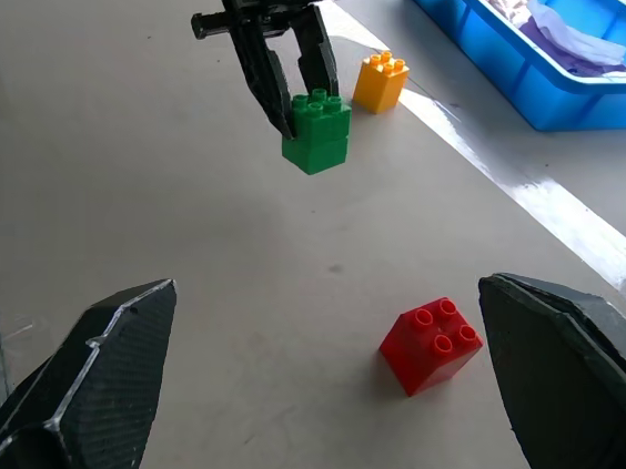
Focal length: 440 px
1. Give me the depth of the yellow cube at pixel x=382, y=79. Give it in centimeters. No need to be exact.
36 cm
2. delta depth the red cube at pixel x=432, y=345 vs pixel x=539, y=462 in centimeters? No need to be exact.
13 cm
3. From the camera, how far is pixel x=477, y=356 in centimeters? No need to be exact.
24 cm
